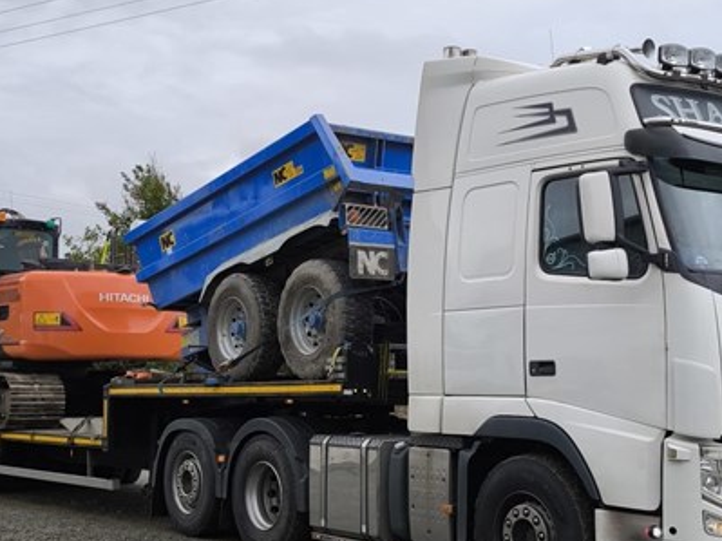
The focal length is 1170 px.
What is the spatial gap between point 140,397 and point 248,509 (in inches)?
90.6

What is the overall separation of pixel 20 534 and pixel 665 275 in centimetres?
706

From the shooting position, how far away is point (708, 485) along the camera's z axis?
6.43 m

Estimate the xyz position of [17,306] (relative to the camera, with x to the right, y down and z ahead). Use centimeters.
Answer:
(-432, 45, 1457)

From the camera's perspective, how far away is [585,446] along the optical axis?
22.8ft

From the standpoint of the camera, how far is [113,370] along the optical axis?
15.4 metres

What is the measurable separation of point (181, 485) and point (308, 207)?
123 inches

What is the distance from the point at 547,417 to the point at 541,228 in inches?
46.8

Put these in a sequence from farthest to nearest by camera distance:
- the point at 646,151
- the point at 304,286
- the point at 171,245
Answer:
the point at 171,245 > the point at 304,286 > the point at 646,151

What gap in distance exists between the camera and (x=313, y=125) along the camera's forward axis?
954cm

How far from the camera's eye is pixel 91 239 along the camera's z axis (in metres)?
34.0

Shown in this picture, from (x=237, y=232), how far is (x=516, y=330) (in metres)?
3.82

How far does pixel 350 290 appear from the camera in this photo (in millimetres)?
9375

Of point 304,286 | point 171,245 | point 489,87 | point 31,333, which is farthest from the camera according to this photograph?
point 31,333

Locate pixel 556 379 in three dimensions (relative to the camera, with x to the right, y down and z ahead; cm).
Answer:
(121, 67, 721)

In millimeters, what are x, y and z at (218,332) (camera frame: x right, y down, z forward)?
(-1336, 575, 10876)

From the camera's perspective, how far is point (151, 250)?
12042mm

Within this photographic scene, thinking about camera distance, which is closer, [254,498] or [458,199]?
[458,199]

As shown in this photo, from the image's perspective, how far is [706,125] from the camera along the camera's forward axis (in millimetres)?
7209

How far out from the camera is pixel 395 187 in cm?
947

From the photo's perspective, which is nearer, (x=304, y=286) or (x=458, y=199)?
(x=458, y=199)

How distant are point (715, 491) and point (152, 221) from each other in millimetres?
7063
